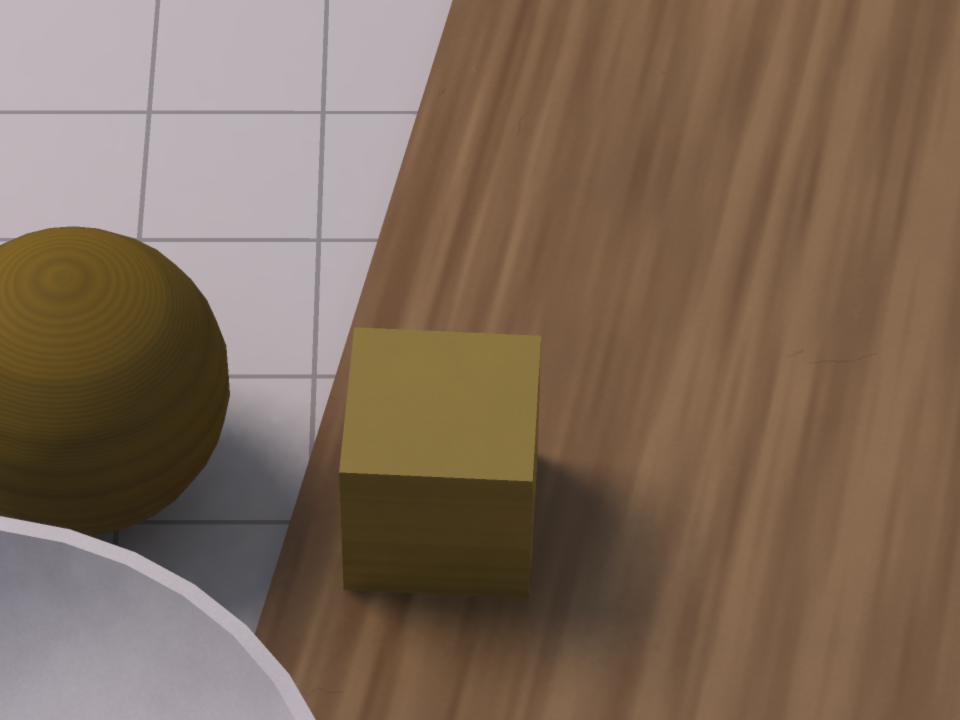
Input: Length of the straight line joining the cube seen at 440,462 and the spot at 663,687? (Unit: mm) Don't use digits.
Output: fifty-eight millimetres
Input: delta depth the spot at 590,141 vs the cube seen at 440,462? (Unit: mm) Don't use digits.
Output: one hundred millimetres
Input: Can you tell how far the spot at 681,522 is from the camera? (Unit: mm) Don't use digits.
Output: six hundred sixty-seven millimetres
Input: Tell me the distance from the viewpoint to the spot at 721,44. (Unit: mm) Don't use digits.
Output: seven hundred fifty millimetres
Input: Next, the distance between the ball seen at 103,380 and the spot at 565,679. (Unit: mm) Don't use digits.
Output: ninety-nine millimetres
